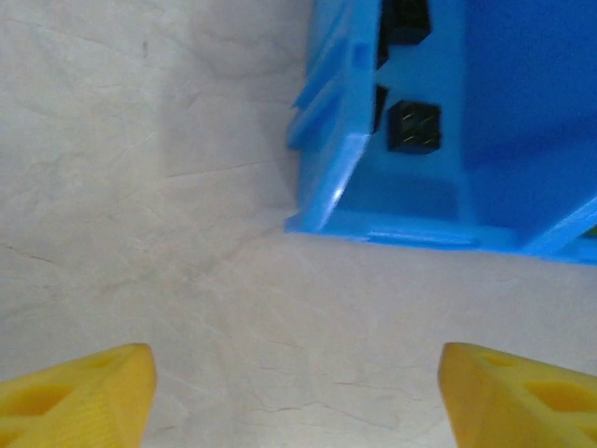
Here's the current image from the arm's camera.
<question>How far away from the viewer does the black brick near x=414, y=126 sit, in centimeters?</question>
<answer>25.5 centimeters from the camera.</answer>
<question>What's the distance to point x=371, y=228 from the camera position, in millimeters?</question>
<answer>200 millimeters or so.</answer>
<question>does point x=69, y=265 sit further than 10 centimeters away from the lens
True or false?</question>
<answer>true</answer>
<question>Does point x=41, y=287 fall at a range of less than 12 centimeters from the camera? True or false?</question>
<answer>false</answer>
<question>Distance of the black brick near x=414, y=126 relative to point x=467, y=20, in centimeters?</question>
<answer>~11.7 centimeters</answer>
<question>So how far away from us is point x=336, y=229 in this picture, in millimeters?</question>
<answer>Approximately 194 millimeters.</answer>
